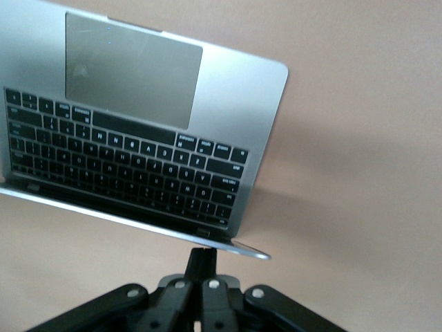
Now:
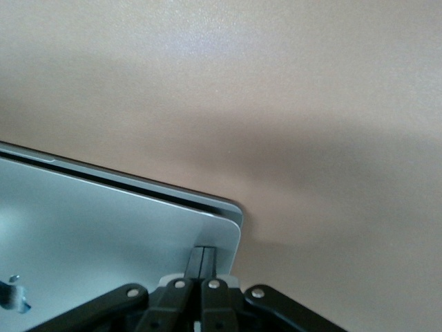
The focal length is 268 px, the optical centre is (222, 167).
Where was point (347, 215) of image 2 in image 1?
[354, 72]
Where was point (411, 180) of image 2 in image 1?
[398, 45]
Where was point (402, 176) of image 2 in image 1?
[392, 42]
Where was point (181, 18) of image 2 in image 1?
out of view
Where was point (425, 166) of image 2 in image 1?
[407, 33]
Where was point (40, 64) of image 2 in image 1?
out of view
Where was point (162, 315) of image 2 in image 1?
on the gripper
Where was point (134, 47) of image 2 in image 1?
out of view
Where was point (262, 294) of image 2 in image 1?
on the gripper
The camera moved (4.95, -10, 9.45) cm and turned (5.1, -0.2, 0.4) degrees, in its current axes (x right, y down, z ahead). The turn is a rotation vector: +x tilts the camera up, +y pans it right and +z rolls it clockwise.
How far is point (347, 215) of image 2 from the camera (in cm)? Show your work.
Same point in image 1: (354, 72)
Lens distortion: small
Without the rotation = (354, 72) rotated by (-5.1, 0.2, -0.4) degrees = (351, 97)
Parallax in y = 97 - 215 = -118 px
Pixels from centre = 97 - 167 = -70 px
Depth = (focal length * move down - pixels from centre * move ahead) / parallax = (268 * (-10) - (-70) * 9.45) / (-118) = (-2680 - (-661.5)) / (-118) = -2018.5 / (-118) = 17.1 cm
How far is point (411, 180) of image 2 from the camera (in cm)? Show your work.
Same point in image 1: (398, 45)
Lens distortion: small
Without the rotation = (398, 45) rotated by (-5.1, 0.2, -0.4) degrees = (392, 71)
Parallax in y = 71 - 180 = -109 px
Pixels from centre = 71 - 167 = -96 px
Depth = (focal length * move down - pixels from centre * move ahead) / parallax = (268 * (-10) - (-96) * 9.45) / (-109) = (-2680 - (-907.2)) / (-109) = -1772.8 / (-109) = 16.3 cm
